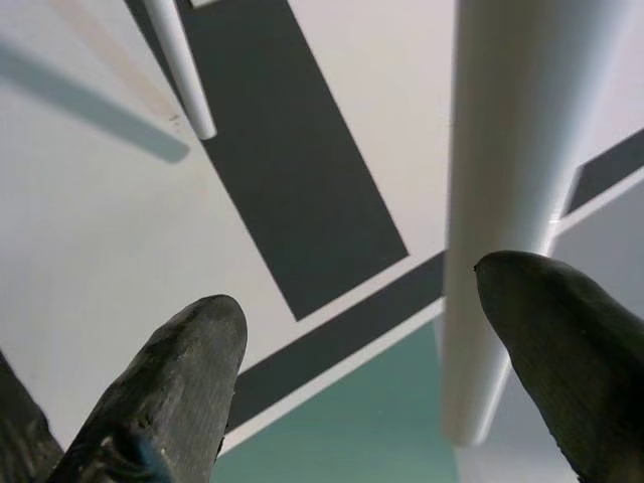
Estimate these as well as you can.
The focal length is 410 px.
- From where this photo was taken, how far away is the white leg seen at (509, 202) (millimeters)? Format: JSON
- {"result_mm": 107}
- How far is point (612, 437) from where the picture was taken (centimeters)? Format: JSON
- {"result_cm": 6.3}
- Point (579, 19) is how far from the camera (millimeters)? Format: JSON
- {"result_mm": 75}
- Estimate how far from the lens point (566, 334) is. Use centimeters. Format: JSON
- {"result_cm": 6.7}
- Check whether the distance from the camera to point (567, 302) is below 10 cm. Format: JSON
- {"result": true}
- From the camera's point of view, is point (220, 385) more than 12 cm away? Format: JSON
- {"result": false}
